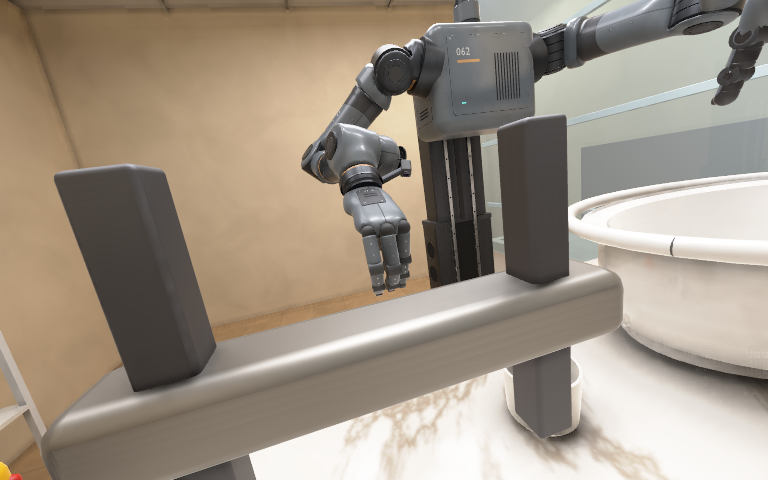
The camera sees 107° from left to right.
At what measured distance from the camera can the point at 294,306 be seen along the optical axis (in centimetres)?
290.1

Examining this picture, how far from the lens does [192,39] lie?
233.7cm

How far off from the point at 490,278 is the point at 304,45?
10.039ft

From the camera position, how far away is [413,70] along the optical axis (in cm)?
65.7

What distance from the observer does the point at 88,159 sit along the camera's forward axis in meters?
2.293

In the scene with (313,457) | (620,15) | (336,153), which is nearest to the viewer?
(313,457)

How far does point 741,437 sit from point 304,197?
279.3 cm

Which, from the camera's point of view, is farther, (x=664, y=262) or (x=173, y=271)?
(x=664, y=262)

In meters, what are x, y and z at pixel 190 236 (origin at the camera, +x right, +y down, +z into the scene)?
(-1.738, -0.031, 2.564)

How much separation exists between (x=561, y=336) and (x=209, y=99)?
119.96 inches

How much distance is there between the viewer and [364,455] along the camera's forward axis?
27.2cm

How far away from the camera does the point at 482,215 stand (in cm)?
96.0

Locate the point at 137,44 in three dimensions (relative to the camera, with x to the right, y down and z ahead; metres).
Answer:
(-1.947, -1.544, 2.254)

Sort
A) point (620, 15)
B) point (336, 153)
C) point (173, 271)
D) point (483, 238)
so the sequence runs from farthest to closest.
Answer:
point (483, 238)
point (620, 15)
point (336, 153)
point (173, 271)

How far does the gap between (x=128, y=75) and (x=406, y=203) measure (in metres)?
2.564

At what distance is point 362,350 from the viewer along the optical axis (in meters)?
0.119

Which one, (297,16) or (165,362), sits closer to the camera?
(165,362)

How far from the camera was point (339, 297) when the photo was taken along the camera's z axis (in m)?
2.997

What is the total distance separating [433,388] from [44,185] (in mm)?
3010

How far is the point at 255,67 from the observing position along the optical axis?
2.480m

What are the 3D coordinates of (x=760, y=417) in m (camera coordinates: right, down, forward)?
(0.332, 0.156, 0.252)

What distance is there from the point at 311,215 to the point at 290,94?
3.628 feet

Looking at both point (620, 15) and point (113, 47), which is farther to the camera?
point (113, 47)
